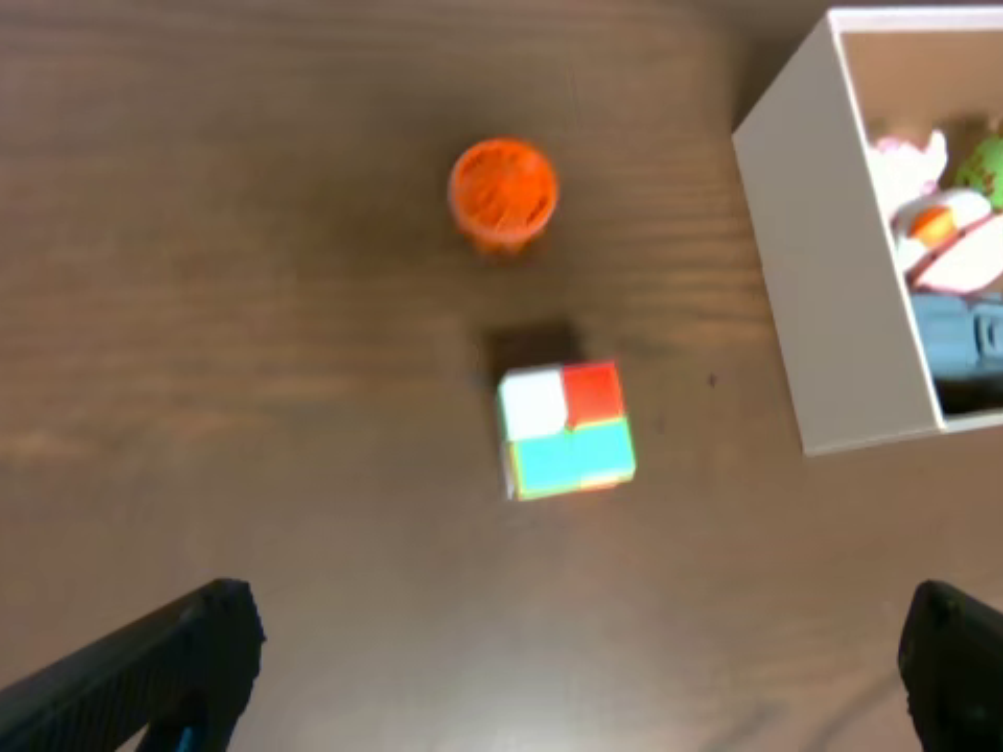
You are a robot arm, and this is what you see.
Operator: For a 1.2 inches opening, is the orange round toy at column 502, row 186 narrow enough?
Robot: No
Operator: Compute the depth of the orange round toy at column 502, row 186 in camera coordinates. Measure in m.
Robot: Approximately 0.33 meters.
